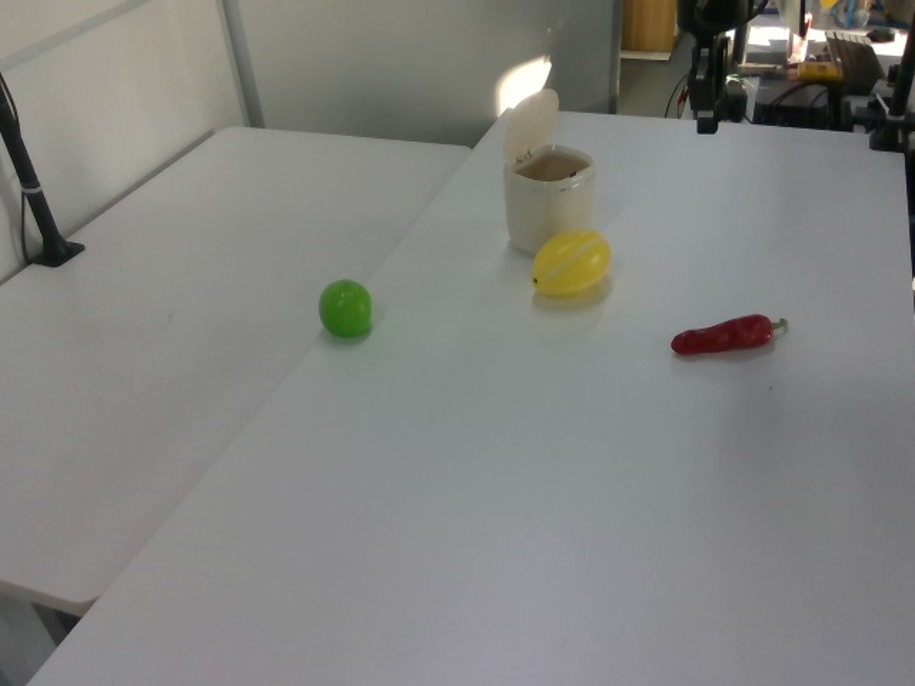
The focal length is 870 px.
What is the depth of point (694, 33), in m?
0.939
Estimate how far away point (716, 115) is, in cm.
102.6
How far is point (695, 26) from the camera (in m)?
0.933
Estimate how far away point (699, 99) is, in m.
0.984
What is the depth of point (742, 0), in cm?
92.0
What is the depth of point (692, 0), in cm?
91.9
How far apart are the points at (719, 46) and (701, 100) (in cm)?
6.0
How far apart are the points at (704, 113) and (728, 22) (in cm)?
11.4
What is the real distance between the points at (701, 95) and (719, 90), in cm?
5.8
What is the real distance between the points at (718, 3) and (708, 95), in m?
0.096
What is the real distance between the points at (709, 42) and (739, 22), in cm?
3.6
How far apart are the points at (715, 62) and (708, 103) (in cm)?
4.6
